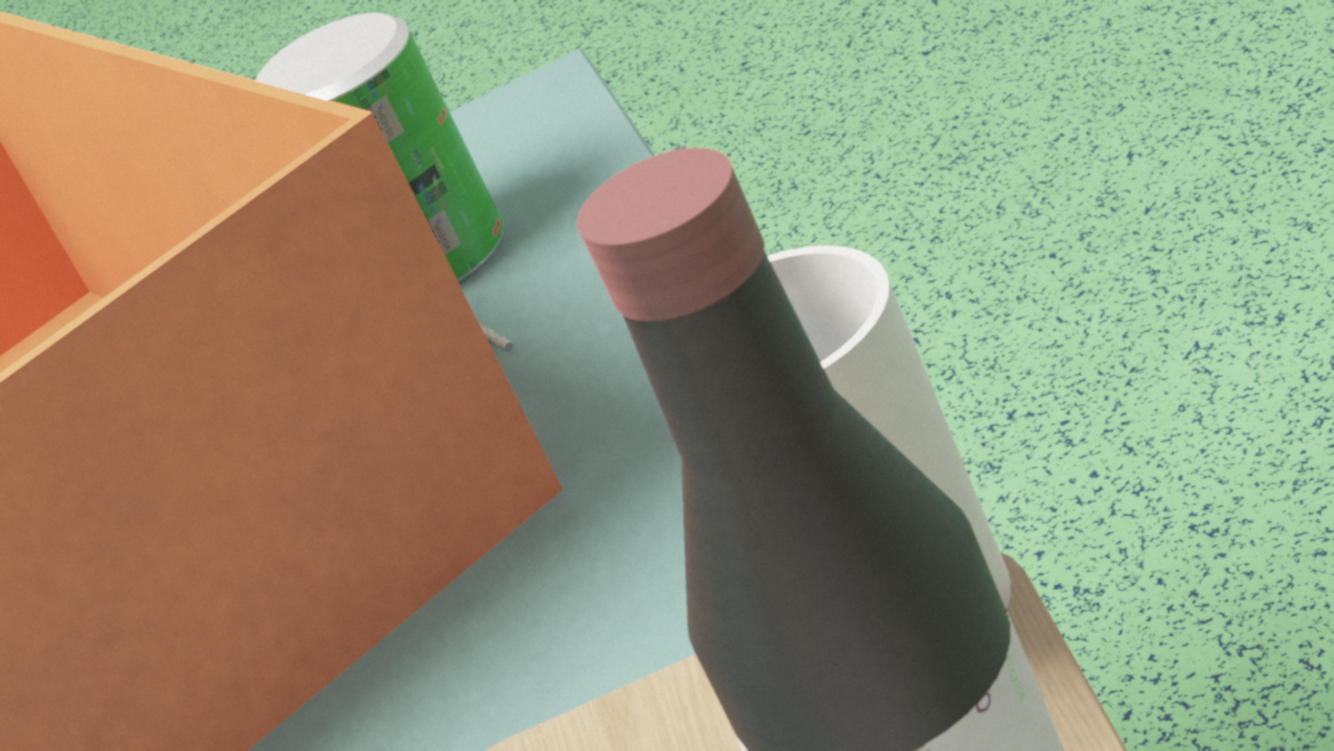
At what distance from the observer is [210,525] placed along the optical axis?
930mm

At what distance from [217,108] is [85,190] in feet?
0.704

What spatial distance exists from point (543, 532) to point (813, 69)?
66.70 inches

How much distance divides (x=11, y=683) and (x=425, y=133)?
1.136ft

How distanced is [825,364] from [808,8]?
6.980 ft

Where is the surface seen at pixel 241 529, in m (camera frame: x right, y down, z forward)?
(-0.147, 0.053, 0.938)

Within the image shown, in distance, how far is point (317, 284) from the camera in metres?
0.935

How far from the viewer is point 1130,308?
210.3 centimetres

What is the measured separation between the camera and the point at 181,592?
929 millimetres

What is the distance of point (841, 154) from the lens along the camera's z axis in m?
2.482

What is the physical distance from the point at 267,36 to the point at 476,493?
7.743ft

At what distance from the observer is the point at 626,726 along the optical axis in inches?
29.64

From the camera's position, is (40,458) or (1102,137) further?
(1102,137)

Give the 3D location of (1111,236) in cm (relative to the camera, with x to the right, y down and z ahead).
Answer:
(35.9, -11.2, 219.7)

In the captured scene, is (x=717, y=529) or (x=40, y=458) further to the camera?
(x=40, y=458)

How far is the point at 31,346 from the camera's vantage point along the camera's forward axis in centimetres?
129.4

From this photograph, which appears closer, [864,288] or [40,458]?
[864,288]

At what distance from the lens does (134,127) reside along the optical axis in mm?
1115

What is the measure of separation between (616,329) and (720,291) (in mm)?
618

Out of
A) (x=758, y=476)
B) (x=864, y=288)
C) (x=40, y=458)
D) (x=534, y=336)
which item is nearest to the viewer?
(x=758, y=476)

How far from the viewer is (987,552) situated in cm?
72.4

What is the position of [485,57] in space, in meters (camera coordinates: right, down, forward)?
(-0.199, -0.348, 2.973)

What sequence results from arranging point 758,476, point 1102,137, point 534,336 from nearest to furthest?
point 758,476 → point 534,336 → point 1102,137
